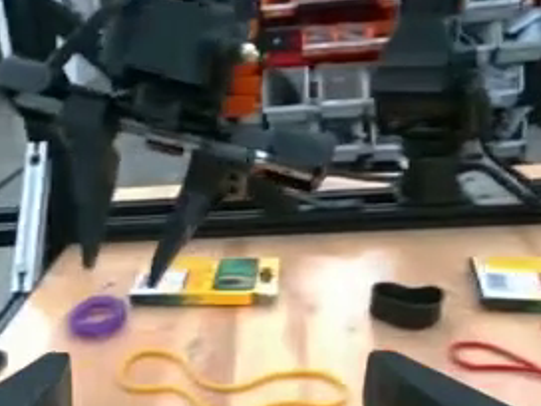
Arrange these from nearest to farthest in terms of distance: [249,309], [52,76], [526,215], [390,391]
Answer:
[390,391]
[52,76]
[249,309]
[526,215]

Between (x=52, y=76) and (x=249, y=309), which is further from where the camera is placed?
(x=249, y=309)

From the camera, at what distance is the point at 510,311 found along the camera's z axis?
479 mm

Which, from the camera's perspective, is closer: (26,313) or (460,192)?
(26,313)

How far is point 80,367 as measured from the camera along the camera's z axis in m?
0.421

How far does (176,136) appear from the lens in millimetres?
336

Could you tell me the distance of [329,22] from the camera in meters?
2.285

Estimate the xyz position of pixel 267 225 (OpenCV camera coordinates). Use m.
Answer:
(-0.005, 0.023, 0.638)

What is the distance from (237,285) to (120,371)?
0.132m

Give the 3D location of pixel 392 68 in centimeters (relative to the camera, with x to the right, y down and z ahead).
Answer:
(10.2, -11.5, 60.2)

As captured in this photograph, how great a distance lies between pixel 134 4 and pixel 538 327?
1.110 feet

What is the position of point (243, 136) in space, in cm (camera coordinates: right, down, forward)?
(-1.5, -3.3, 33.5)

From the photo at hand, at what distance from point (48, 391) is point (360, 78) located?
7.410 ft

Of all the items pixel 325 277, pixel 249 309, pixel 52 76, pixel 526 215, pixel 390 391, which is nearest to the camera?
pixel 390 391

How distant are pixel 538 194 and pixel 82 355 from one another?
441mm

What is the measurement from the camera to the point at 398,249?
59.4 cm

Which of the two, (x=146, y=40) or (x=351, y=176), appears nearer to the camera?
(x=146, y=40)

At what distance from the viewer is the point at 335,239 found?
621mm

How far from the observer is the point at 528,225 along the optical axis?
629 millimetres

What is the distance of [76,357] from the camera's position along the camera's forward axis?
43.3 cm

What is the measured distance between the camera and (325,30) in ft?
7.508

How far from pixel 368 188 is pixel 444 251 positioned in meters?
0.138

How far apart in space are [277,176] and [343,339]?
0.497 ft
